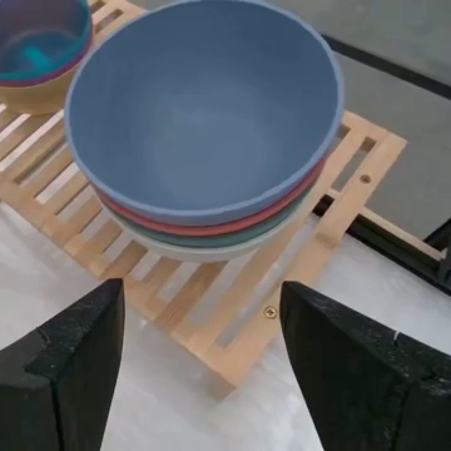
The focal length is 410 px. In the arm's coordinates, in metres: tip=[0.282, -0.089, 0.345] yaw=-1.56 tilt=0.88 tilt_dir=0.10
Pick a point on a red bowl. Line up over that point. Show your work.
Red bowl: at (199, 231)
Spot straight below the gripper: (215, 416)
Error right in the picture: about -0.002 m
Error up in the picture: about 0.063 m
Picture right, in the arm's axes = (cos(yaw), sin(yaw)) = (cos(-1.56), sin(-1.56)) = (0.011, -1.000)
Picture up, in the arm's axes = (-sin(yaw), cos(yaw)) = (1.000, 0.011)
Move = error right * picture right + error up * picture up = -0.002 * (0.011, -1.000) + 0.063 * (1.000, 0.011) = (0.063, 0.003) m
New position = tip + move = (0.282, -0.089) + (0.063, 0.003) = (0.345, -0.086) m
Length of the move = sqrt(0.063^2 + 0.003^2) = 0.063 m
Lined up to begin with (within 0.02 m)? 0.063 >= 0.02, so no
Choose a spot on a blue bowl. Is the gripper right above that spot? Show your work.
Blue bowl: at (204, 113)
Spot straight below the gripper: (215, 416)
Error right in the picture: about 0.005 m (as if seen from straight overhead; perspective puts the point's pixel left of the landing spot)
Error up in the picture: about 0.168 m
Picture right, in the arm's axes = (cos(yaw), sin(yaw)) = (cos(-1.56), sin(-1.56)) = (0.011, -1.000)
Picture up, in the arm's axes = (-sin(yaw), cos(yaw)) = (1.000, 0.011)
Move = error right * picture right + error up * picture up = 0.005 * (0.011, -1.000) + 0.168 * (1.000, 0.011) = (0.168, -0.003) m
New position = tip + move = (0.282, -0.089) + (0.168, -0.003) = (0.450, -0.092) m
Length of the move = sqrt(0.168^2 + (-0.003)^2) = 0.168 m
Lined up (within 0.02 m)? 0.168 >= 0.02, so no
